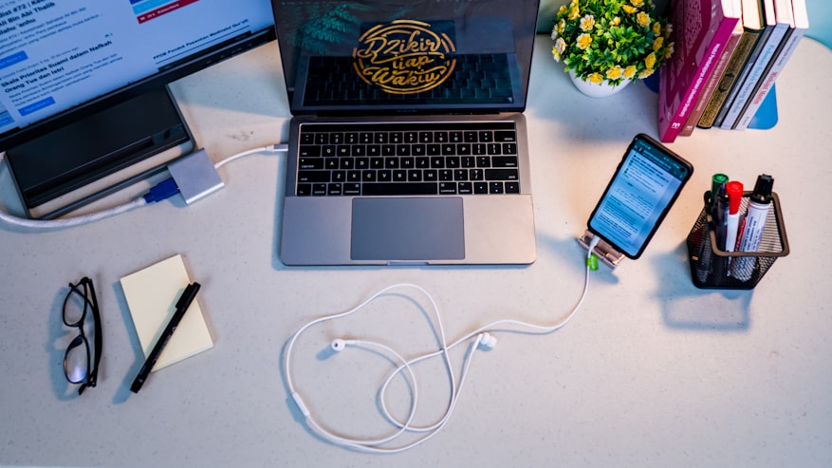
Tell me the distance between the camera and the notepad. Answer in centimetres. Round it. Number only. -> 98
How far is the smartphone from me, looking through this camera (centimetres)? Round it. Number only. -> 92
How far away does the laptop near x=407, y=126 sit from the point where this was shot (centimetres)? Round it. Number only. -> 105
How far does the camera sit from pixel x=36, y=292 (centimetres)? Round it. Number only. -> 100
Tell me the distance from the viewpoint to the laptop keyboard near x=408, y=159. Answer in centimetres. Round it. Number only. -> 104
